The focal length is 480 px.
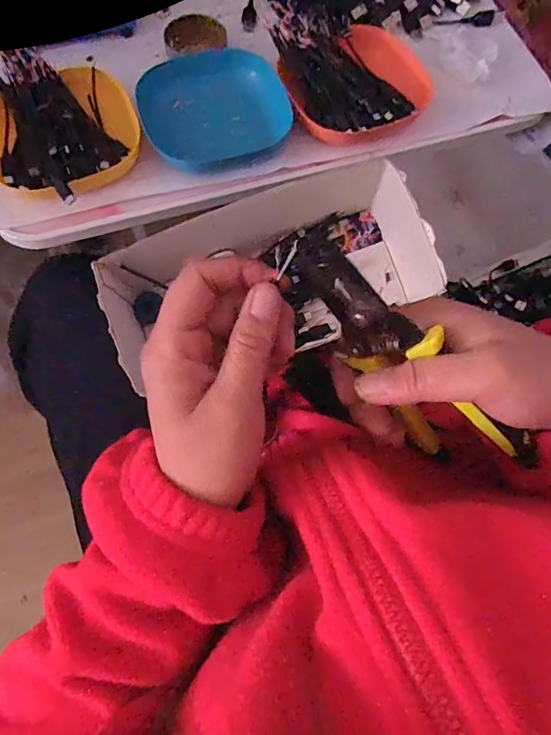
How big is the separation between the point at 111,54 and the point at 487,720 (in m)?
0.632

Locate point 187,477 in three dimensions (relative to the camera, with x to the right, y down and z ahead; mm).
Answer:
(-40, 50, 218)

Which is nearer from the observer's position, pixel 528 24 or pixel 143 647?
pixel 143 647

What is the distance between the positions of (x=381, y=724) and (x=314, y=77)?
500 mm

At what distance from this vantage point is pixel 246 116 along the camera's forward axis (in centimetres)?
45.6

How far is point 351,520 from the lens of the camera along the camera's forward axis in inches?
8.50

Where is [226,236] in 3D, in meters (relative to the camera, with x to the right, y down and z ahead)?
(-0.046, -0.122, 0.446)

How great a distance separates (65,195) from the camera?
0.405 meters

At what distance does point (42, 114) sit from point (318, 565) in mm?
459

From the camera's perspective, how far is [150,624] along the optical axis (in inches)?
9.12

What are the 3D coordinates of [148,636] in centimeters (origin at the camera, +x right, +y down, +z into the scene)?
(-6.1, 12.9, 23.0)

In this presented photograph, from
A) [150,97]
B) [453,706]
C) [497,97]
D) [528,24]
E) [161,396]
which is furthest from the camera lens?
[528,24]

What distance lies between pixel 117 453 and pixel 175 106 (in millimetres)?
356

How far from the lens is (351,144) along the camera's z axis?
0.453 meters

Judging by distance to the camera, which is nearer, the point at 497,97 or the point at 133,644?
the point at 133,644

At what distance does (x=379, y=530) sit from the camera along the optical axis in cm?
20.5

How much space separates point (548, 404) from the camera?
215mm

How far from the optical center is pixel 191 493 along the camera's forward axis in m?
0.218

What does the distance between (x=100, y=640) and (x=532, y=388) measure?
0.233m

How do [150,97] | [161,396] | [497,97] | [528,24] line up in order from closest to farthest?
[161,396] → [150,97] → [497,97] → [528,24]

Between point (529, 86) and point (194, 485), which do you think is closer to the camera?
point (194, 485)

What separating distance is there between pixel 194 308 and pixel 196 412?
4.7 centimetres

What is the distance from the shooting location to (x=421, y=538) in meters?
0.194
